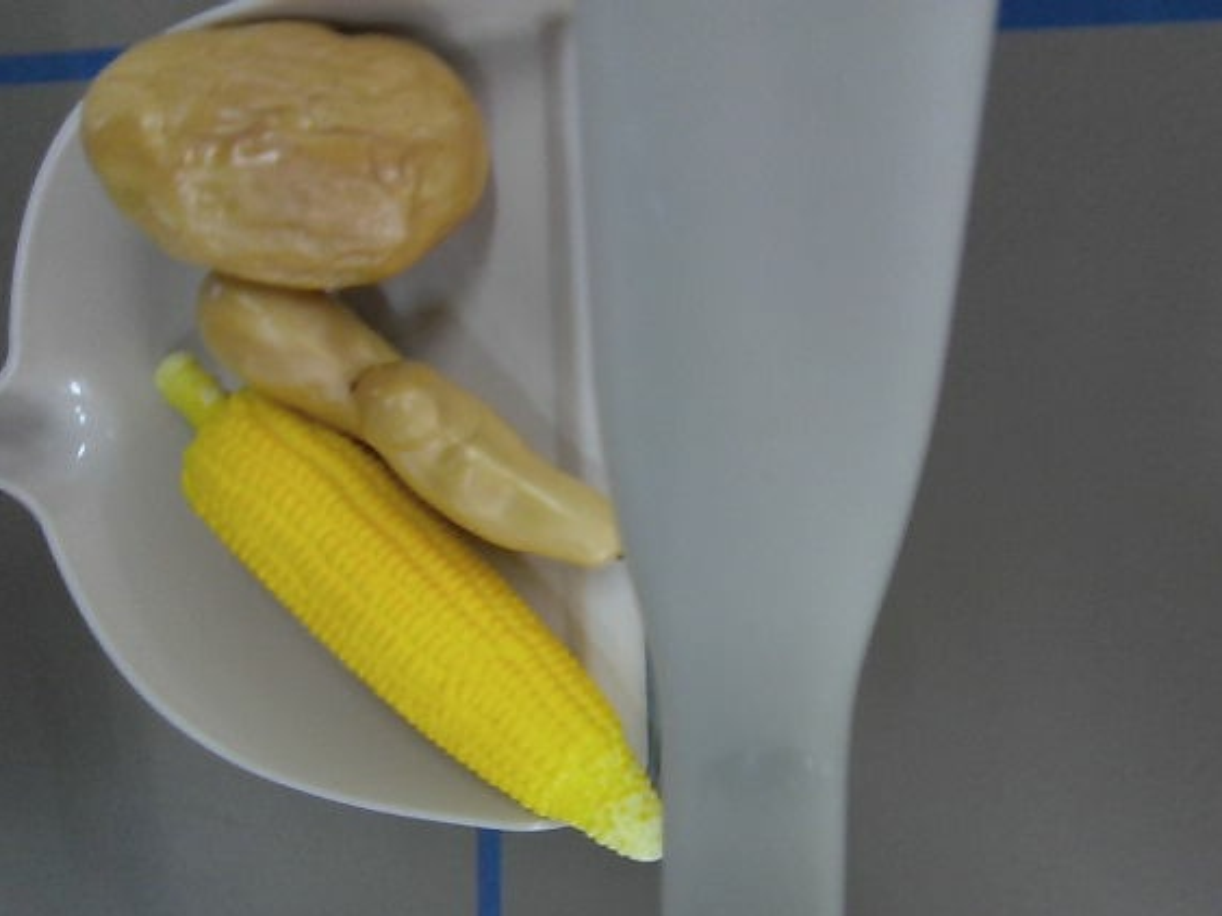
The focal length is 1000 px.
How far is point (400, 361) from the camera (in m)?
0.296
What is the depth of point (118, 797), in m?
0.438
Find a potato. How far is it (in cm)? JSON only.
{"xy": [287, 153], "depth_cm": 24.8}
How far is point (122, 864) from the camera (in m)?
0.447
